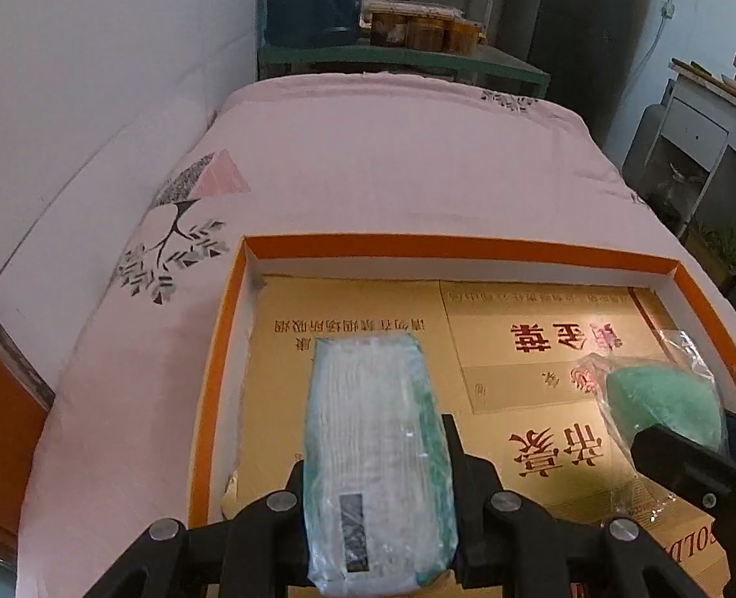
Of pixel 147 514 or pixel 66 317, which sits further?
pixel 66 317

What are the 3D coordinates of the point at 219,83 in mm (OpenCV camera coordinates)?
(-242, -347, 531)

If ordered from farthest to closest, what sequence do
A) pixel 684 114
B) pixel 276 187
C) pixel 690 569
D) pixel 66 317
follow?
pixel 684 114, pixel 276 187, pixel 66 317, pixel 690 569

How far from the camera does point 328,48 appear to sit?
0.86m

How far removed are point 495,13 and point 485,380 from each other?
2.33 metres

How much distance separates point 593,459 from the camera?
14.9cm

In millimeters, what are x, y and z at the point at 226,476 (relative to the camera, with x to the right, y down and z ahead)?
(-58, 69, 138)

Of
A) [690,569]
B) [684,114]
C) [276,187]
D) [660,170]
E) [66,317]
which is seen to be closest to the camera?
[690,569]

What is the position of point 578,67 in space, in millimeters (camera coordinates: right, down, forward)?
(1141, -1330, 1681)

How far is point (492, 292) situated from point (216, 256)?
17.4 cm

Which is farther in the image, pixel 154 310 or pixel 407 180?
pixel 407 180

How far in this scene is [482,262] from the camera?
0.22 meters

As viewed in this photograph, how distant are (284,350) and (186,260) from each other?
0.337 ft

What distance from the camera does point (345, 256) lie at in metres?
0.21

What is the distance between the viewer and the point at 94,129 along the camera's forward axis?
0.21m

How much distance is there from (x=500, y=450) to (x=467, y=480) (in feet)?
0.28

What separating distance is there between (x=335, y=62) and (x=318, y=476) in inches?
43.33

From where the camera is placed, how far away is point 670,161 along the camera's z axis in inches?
45.11

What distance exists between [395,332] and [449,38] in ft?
3.42

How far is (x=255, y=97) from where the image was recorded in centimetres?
48.3

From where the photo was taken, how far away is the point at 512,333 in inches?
8.06

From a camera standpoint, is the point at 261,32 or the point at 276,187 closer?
the point at 276,187

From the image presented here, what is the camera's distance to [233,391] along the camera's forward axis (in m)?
0.16
